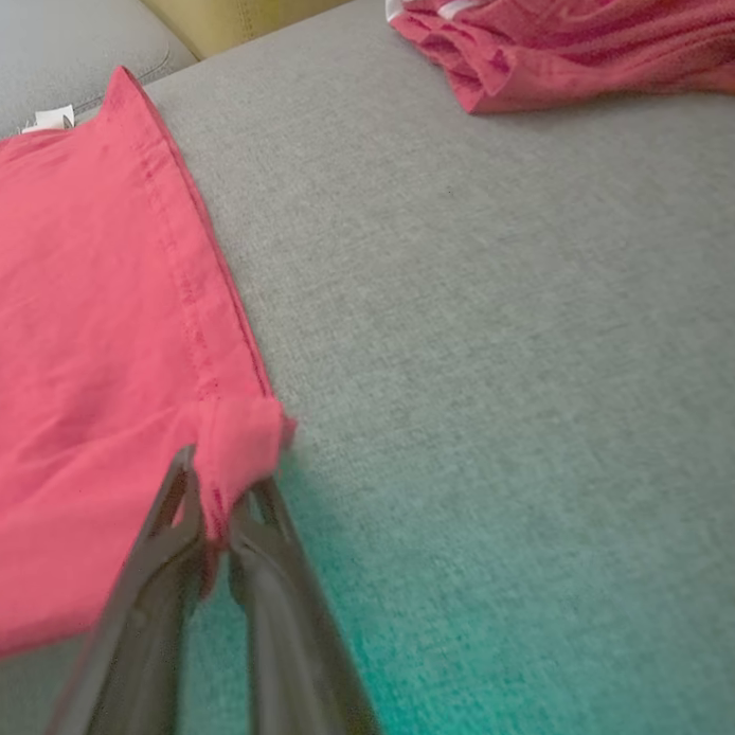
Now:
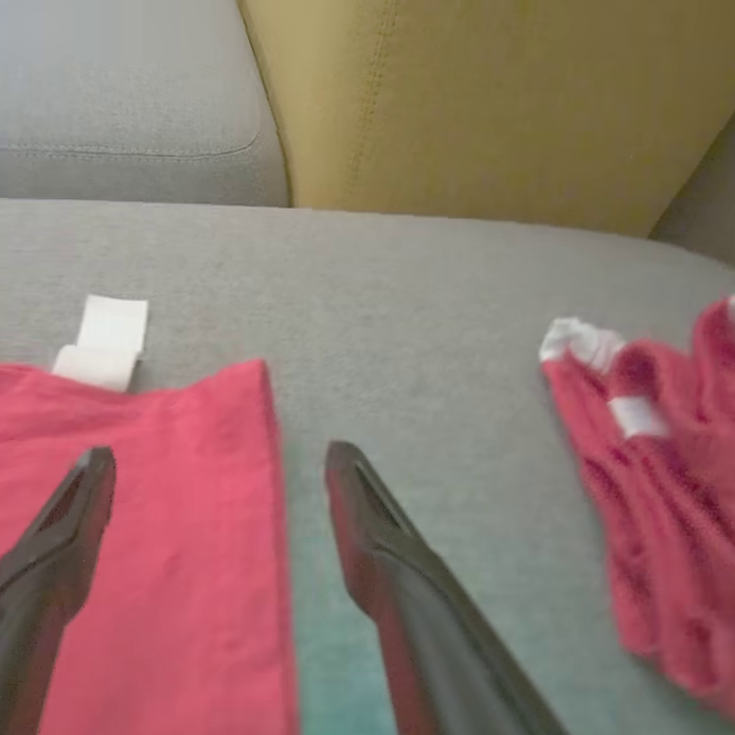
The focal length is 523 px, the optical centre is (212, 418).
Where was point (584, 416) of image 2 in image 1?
[421, 28]
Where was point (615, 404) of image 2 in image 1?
[441, 10]
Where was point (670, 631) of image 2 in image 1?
[486, 78]
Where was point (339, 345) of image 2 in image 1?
[239, 85]
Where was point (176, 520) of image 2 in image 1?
[144, 185]
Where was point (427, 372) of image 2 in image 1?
[306, 68]
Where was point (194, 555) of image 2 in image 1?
[160, 191]
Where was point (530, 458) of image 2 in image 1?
[388, 69]
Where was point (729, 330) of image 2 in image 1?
out of view
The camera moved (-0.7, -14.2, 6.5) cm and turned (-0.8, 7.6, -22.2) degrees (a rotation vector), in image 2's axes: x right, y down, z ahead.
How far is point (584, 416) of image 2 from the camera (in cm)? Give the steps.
Same point in image 1: (421, 28)
Lens distortion: too large to triangulate
Depth by eye ~ 18.9 cm
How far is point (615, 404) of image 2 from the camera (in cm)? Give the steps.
Same point in image 1: (441, 10)
Lens distortion: too large to triangulate
Depth by eye ~ 18.9 cm
